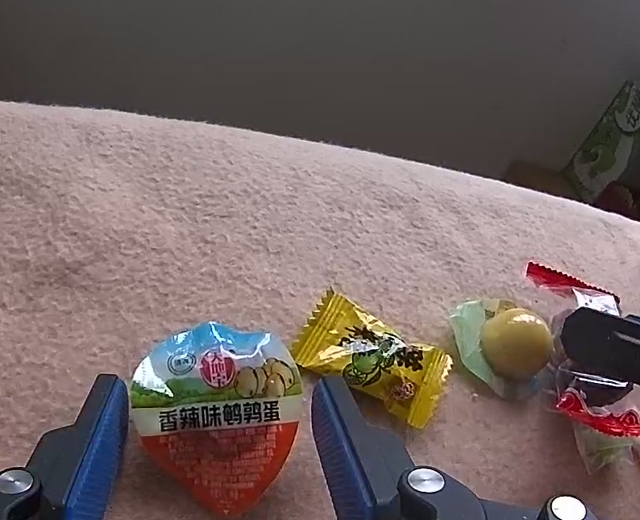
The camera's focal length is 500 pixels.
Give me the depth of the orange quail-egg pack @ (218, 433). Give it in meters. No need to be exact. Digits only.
0.11
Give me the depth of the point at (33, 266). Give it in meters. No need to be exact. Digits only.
0.13
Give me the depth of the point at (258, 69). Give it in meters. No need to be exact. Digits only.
0.63
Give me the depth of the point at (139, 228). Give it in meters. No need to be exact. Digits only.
0.15
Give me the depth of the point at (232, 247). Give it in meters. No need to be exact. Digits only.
0.16
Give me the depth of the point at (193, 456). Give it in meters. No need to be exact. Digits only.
0.11
